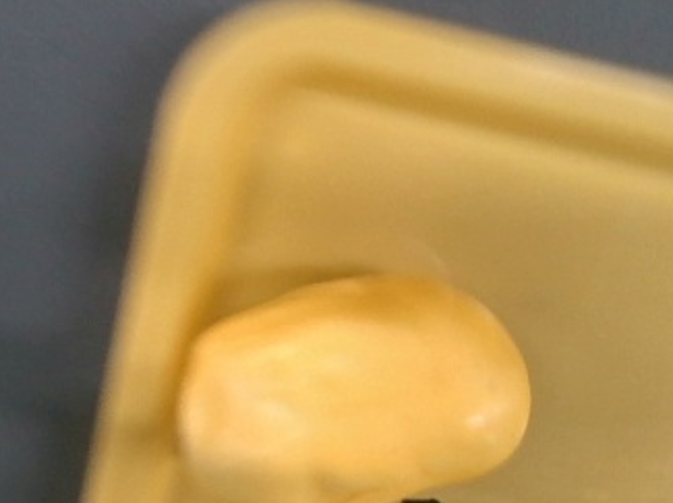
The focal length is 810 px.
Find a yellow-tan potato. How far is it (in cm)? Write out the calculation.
Location: (357, 398)
Opposite edges: (179, 454), (512, 340)
Apparent size = √((512 - 179)² + (454 - 340)²) = 352 px
Real size ≈ 10.3 cm
Depth = focal length · real size / apparent size = 810 · 10.3 / 352 = 23.7 cm
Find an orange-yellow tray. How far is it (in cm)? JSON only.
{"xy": [669, 265], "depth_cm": 25.0}
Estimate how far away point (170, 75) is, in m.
0.23
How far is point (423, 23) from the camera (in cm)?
22.8
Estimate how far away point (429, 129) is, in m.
0.23
